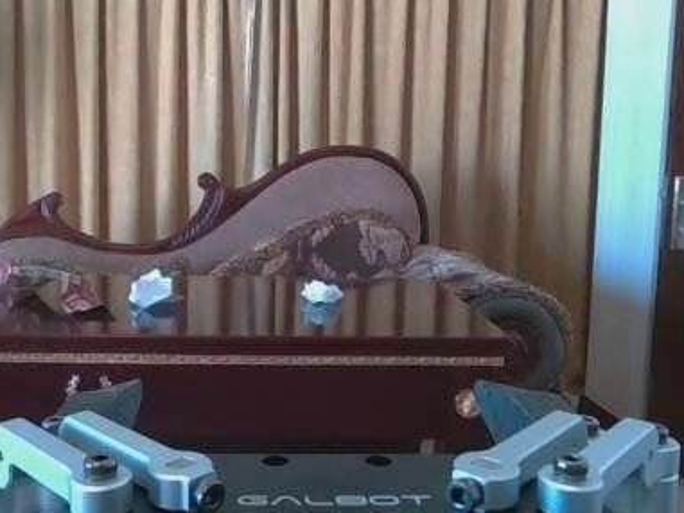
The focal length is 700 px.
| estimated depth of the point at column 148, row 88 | 2.98 m |
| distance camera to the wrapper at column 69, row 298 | 1.09 m |
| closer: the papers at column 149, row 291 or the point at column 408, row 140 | The papers at column 149, row 291 |
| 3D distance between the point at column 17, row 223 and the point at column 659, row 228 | 2.23 m |
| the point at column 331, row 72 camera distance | 3.11 m |
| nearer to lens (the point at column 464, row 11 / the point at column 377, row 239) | The point at column 377, row 239 |
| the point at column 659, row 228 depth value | 2.43 m |
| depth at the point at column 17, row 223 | 2.46 m |
